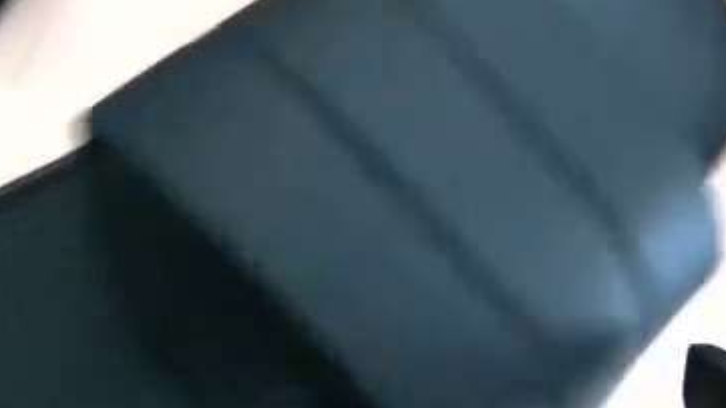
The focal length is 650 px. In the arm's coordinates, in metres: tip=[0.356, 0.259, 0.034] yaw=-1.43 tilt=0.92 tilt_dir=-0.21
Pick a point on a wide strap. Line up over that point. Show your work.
Wide strap: pixel (399, 137)
Going straight down, the gripper lands at: (523, 370)
Offset right in the image ≈ -0.030 m
Offset up in the image ≈ 0.025 m
Image right, in the arm's axes = (cos(yaw), sin(yaw)) = (cos(-1.43), sin(-1.43)) = (0.140, -0.990)
Image up, in the arm's axes = (-sin(yaw), cos(yaw)) = (0.990, 0.140)
Move = offset right * image right + offset up * image up = -0.030 * (0.140, -0.990) + 0.025 * (0.990, 0.140) = (0.021, 0.033) m
Target = tip + move = (0.356, 0.259) + (0.021, 0.033) = (0.377, 0.292) m
Length of the move = sqrt(0.021^2 + 0.033^2) = 0.039 m
Lined up before moving (within 0.02 m)? 0.039 >= 0.02, so no
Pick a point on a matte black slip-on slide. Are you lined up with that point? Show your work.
Matte black slip-on slide: pixel (220, 372)
Going straight down, the gripper lands at: (523, 370)
Offset right in the image ≈ -0.046 m
Offset up in the image ≈ 0.001 m
Image right, in the arm's axes = (cos(yaw), sin(yaw)) = (cos(-1.43), sin(-1.43)) = (0.140, -0.990)
Image up, in the arm's axes = (-sin(yaw), cos(yaw)) = (0.990, 0.140)
Move = offset right * image right + offset up * image up = -0.046 * (0.140, -0.990) + 0.001 * (0.990, 0.140) = (-0.005, 0.046) m
Target = tip + move = (0.356, 0.259) + (-0.005, 0.046) = (0.351, 0.305) m
Length of the move = sqrt((-0.005)^2 + 0.046^2) = 0.046 m
Lined up (within 0.02 m)? 0.046 >= 0.02, so no
